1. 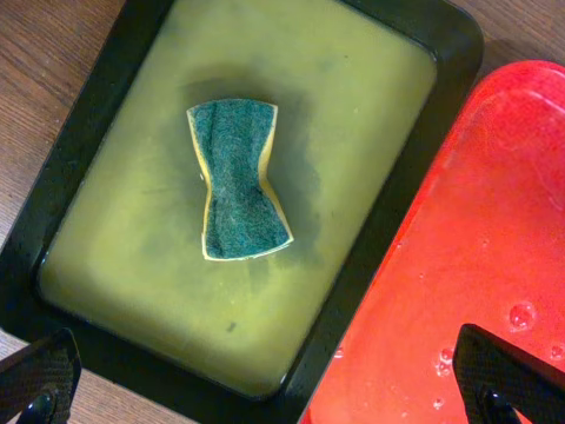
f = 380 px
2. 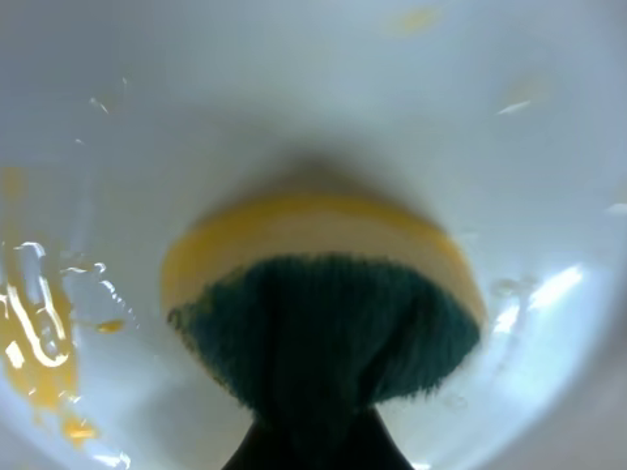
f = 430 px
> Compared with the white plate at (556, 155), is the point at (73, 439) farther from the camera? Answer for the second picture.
yes
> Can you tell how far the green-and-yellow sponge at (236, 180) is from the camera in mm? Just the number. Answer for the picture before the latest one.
217
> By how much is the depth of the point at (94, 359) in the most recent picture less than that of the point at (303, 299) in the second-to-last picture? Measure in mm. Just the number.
155
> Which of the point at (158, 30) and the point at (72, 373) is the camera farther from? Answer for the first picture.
point at (158, 30)
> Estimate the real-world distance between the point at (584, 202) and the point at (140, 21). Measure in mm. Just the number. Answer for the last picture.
91
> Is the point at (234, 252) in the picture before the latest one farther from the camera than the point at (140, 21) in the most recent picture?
yes
